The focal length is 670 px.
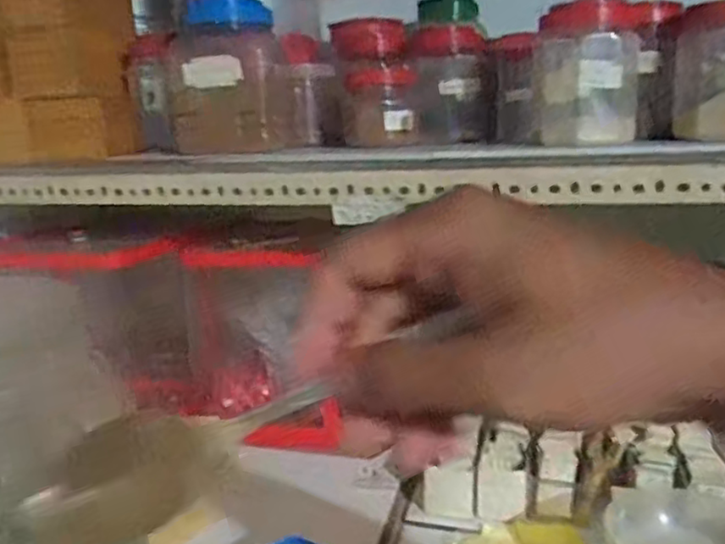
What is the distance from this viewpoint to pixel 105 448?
214 mm

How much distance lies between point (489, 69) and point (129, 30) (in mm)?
479

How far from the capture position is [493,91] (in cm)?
85.8

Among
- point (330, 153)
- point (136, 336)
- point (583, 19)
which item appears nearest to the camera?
point (583, 19)

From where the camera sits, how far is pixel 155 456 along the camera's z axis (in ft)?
0.724

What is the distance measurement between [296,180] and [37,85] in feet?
1.312

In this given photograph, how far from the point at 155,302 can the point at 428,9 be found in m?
0.584

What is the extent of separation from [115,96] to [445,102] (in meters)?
0.439

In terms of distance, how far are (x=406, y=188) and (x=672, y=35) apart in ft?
1.079

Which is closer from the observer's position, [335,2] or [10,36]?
[10,36]

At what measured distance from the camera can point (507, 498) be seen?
0.766m

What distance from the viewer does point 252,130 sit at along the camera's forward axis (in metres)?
0.784

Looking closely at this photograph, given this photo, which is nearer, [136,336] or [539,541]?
[539,541]

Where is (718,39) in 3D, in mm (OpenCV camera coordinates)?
(360, -235, 681)

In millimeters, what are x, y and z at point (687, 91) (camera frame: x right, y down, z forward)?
(340, -188, 705)

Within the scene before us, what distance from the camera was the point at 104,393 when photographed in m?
0.957

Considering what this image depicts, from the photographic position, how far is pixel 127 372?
0.952 metres

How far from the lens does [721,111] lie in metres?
0.687

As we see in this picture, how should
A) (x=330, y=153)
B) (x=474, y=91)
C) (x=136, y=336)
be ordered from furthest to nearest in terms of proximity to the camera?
(x=136, y=336), (x=474, y=91), (x=330, y=153)

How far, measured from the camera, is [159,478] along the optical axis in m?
0.222

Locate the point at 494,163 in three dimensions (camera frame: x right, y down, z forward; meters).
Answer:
(0.134, -0.111, 0.686)

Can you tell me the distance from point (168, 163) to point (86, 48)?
0.702 ft

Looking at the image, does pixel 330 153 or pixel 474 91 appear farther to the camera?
pixel 474 91
